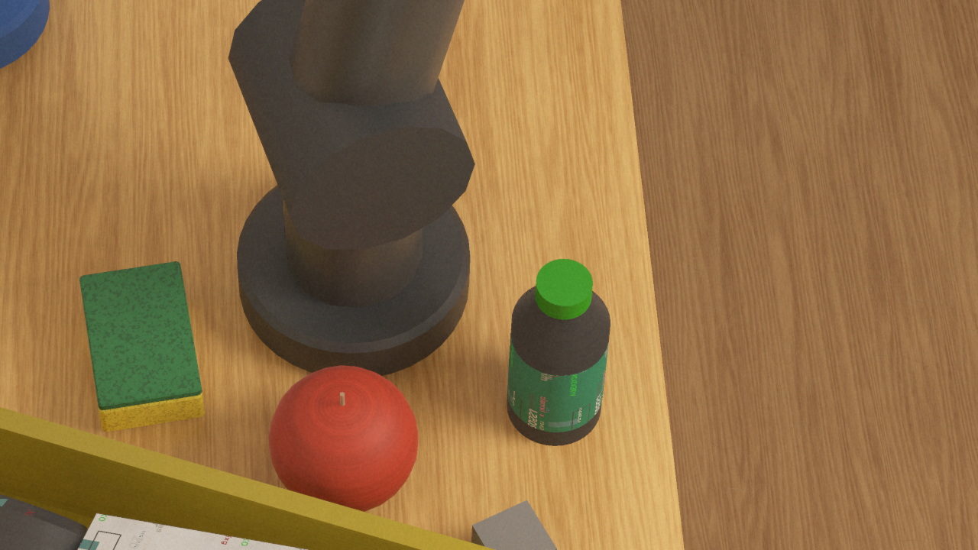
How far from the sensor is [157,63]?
1.729 metres

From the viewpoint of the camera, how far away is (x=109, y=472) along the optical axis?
1.499 meters

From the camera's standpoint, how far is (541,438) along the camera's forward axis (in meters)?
1.580

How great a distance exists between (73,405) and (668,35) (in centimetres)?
107.2

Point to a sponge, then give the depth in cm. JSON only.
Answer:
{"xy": [141, 346], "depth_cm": 158.0}

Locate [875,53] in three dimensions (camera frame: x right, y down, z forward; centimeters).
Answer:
(34.5, -19.7, 254.2)

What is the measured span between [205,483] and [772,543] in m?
0.872

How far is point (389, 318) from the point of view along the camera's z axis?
1.588 m

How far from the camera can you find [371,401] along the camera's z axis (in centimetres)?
151.4

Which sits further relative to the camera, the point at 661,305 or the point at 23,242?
the point at 661,305

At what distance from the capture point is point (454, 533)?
1553 mm

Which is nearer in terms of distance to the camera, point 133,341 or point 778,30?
point 133,341

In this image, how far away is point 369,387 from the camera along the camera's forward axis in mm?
1520

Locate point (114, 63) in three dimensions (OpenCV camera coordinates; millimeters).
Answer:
(-227, -128, 1728)

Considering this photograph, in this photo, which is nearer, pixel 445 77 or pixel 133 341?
pixel 133 341

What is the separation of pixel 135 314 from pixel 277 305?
0.261 ft

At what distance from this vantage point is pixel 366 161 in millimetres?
1450

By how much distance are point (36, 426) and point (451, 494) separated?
232 millimetres
